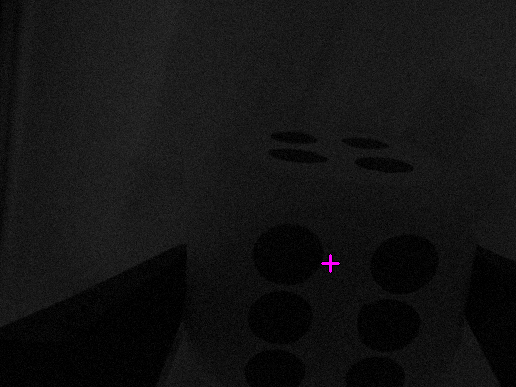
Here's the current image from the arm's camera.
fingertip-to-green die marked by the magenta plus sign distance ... 3 cm
